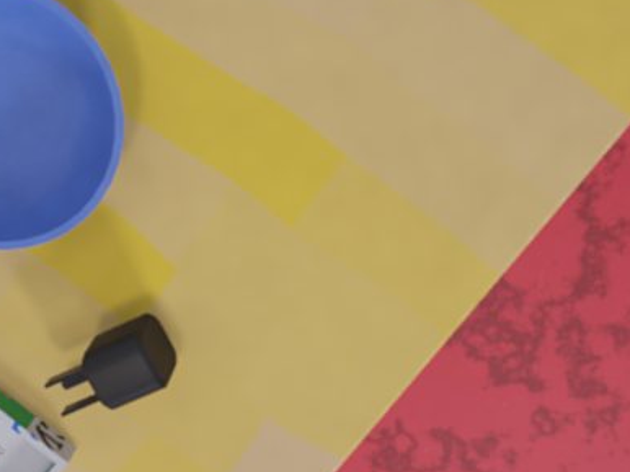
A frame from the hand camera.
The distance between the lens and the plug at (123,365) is 34.7cm.
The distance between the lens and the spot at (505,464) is 106.3cm.
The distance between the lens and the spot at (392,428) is 105.8cm.
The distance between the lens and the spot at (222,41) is 34.0cm.
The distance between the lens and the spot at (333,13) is 33.5cm.
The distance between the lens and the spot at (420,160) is 34.9cm.
